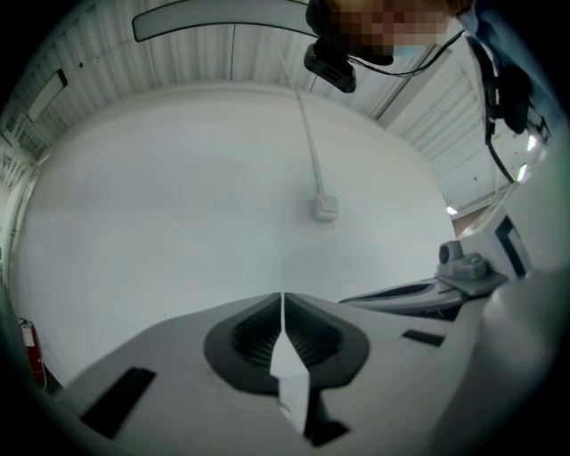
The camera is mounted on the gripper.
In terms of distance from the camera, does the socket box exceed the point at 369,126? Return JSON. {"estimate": false}
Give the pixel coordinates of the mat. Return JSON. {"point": null}
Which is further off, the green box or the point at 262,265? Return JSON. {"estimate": null}
